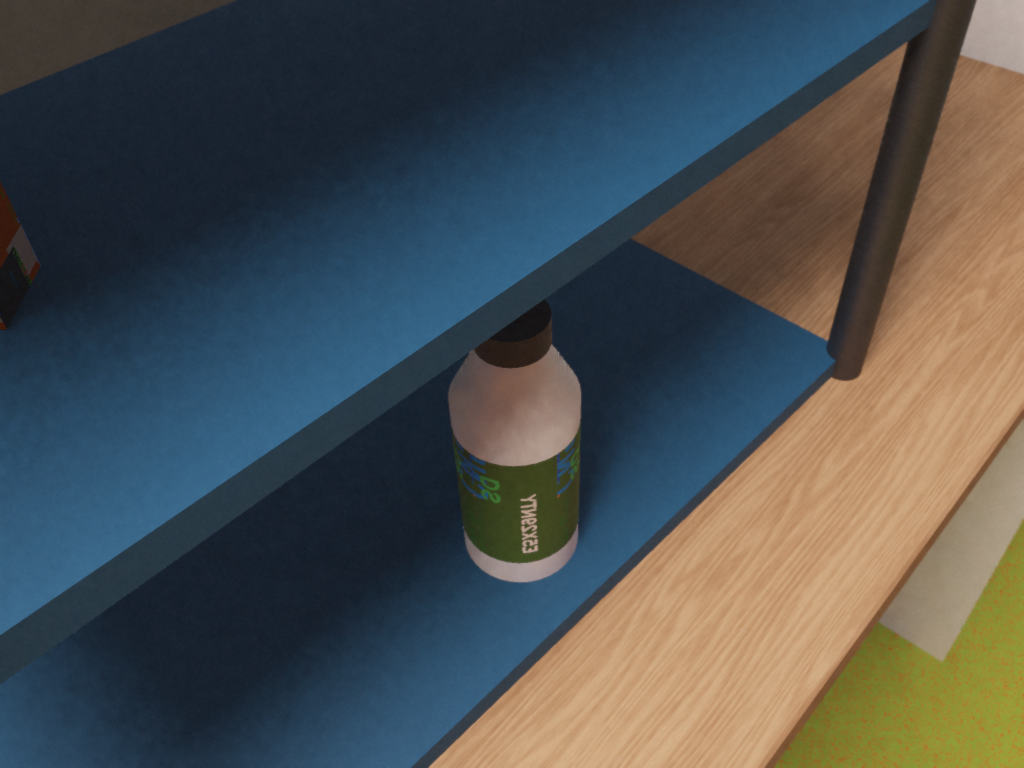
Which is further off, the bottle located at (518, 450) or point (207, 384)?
The bottle located at (518, 450).

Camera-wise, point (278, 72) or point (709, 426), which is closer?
Point (278, 72).

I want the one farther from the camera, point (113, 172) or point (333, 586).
Point (333, 586).

